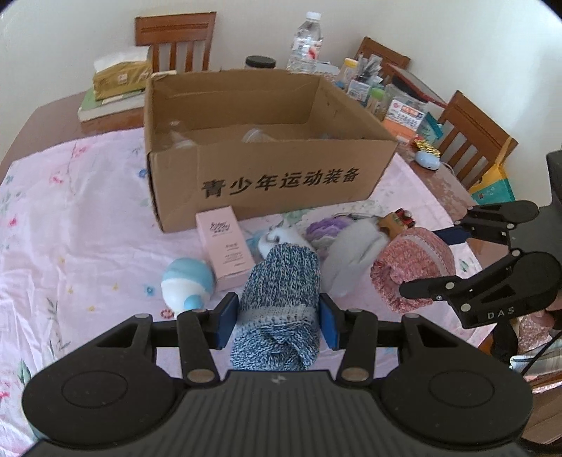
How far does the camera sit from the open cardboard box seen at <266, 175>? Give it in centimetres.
25.7 centimetres.
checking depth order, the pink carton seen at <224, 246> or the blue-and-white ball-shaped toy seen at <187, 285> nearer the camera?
The blue-and-white ball-shaped toy.
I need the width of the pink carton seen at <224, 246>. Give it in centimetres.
4.0 centimetres.
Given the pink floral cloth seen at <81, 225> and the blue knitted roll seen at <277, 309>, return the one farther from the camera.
The pink floral cloth.
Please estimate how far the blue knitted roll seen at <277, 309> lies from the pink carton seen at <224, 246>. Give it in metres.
0.127 metres.
